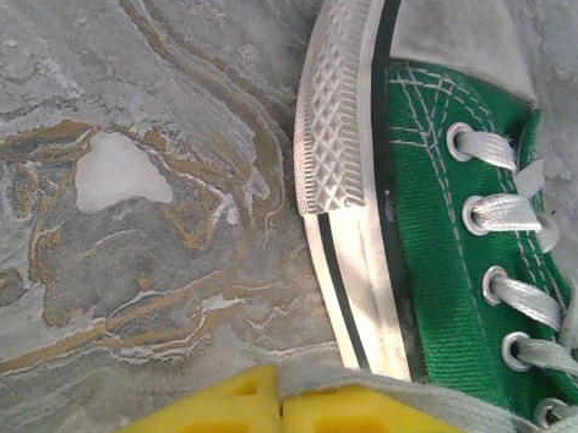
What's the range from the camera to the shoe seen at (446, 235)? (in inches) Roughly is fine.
4 in.
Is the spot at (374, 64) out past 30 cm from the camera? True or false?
False.
